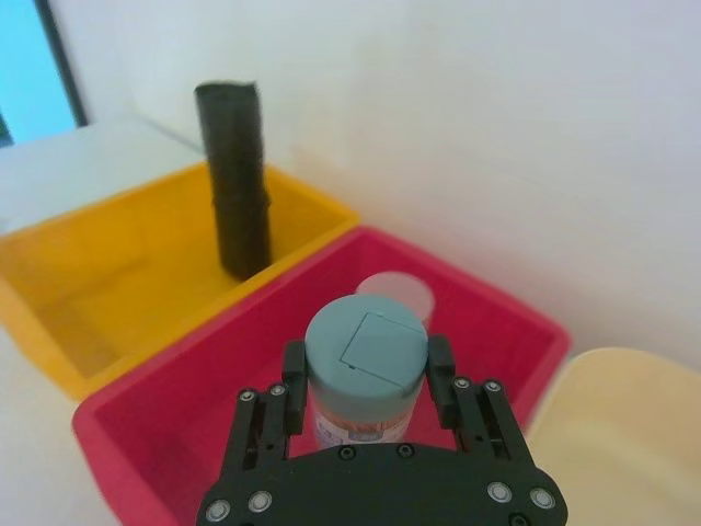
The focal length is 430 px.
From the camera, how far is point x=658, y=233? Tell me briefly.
Point x=658, y=233 appears at a camera distance of 26.7 cm.
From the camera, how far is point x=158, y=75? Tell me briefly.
Point x=158, y=75 appears at a camera distance of 55.7 cm.
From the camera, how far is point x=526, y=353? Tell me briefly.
Point x=526, y=353 appears at a camera distance of 28.7 cm.
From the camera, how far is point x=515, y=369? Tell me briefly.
Point x=515, y=369 appears at a camera distance of 29.9 cm.
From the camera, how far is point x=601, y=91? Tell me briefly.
Point x=601, y=91 appears at a camera distance of 25.1 cm.
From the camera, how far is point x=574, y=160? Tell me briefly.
Point x=574, y=160 appears at a camera distance of 28.0 cm.
